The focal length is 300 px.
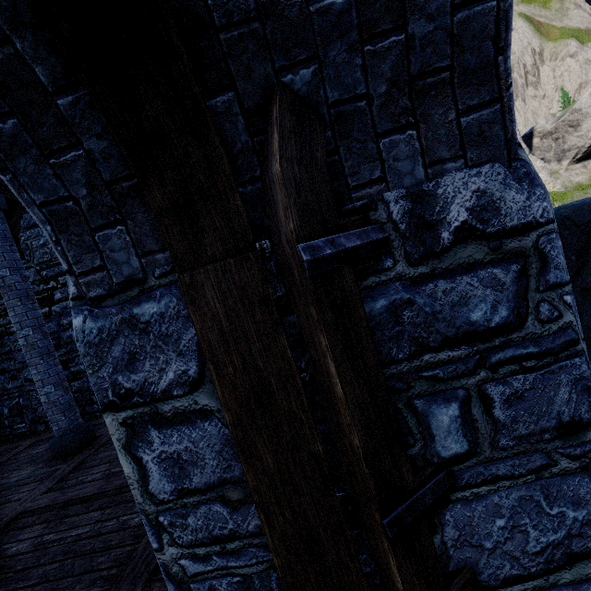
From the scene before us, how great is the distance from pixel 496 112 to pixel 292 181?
89 cm

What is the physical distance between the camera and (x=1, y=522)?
4160mm

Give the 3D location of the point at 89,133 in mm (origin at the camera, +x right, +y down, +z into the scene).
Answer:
(-842, -661, 1205)

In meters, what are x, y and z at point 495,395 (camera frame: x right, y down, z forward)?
(0.91, 0.46, 1.35)

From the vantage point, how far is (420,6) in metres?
1.07

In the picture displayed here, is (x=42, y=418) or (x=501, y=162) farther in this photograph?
(x=42, y=418)

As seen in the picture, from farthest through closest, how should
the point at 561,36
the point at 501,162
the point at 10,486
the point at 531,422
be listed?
the point at 561,36
the point at 10,486
the point at 531,422
the point at 501,162

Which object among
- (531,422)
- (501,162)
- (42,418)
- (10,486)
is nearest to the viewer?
(501,162)

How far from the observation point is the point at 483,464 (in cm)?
138

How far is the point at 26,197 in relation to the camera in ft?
4.30

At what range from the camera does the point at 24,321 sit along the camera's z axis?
584 centimetres

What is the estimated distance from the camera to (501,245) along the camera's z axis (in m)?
1.28

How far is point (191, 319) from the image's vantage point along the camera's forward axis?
141cm

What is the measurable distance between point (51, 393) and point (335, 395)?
23.3 ft

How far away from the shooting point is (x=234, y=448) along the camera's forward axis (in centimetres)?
147

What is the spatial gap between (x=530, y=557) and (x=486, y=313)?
121 centimetres

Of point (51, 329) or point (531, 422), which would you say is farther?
point (51, 329)

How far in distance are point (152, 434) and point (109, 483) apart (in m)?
3.99

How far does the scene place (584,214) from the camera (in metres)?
1.79

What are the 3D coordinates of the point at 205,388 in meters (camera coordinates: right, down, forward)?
(-0.44, 0.46, 1.45)

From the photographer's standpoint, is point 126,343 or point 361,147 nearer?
point 361,147

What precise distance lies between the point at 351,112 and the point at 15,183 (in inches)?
58.0

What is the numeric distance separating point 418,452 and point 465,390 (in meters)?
0.37
